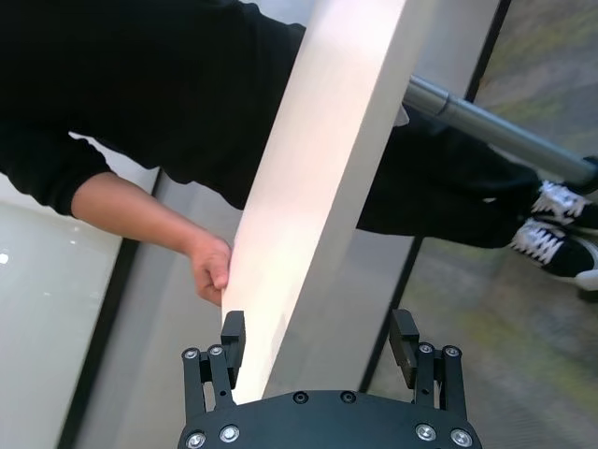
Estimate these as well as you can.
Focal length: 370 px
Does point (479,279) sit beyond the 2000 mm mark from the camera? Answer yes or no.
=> No
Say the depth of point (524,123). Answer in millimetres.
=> 1129 mm
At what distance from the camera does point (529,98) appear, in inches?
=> 45.0 in
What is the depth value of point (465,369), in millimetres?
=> 1054 mm
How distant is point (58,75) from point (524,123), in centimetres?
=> 122.1 cm
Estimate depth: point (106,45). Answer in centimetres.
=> 51.0 cm
